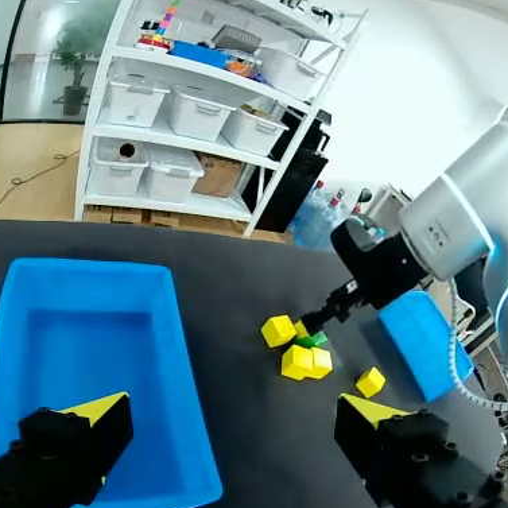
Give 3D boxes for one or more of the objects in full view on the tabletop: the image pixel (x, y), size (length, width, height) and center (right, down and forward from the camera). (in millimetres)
- yellow cube: [297, 361]; [34, 31, 30]; [54, 139, 340] mm
- yellow cube: [322, 364]; [33, 25, 28]; [87, 149, 354] mm
- yellow cube: [276, 330]; [34, 33, 29]; [30, 105, 367] mm

